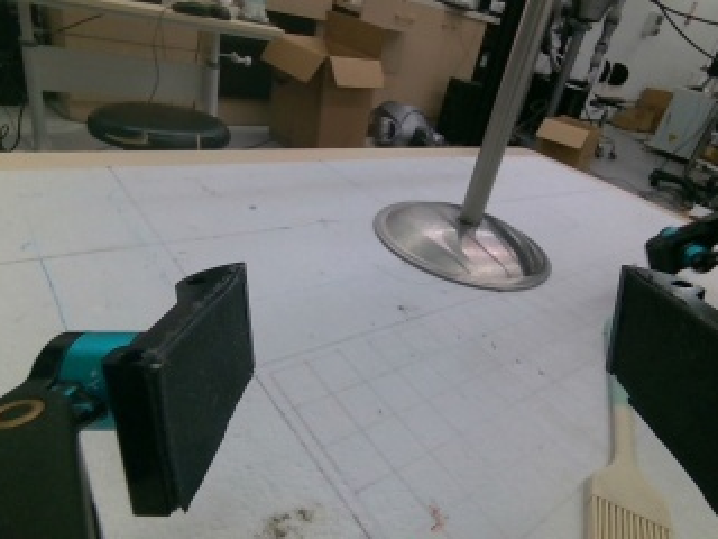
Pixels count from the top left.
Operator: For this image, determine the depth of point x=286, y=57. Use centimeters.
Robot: I'd say 230.3 cm.
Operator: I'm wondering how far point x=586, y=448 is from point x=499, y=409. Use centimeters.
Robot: Around 4.4 cm, point to point.
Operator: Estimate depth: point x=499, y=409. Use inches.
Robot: I'd estimate 9.4 in.
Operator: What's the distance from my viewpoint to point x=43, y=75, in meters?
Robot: About 1.656 m.
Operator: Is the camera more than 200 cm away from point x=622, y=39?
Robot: yes
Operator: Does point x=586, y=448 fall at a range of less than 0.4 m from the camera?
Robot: yes
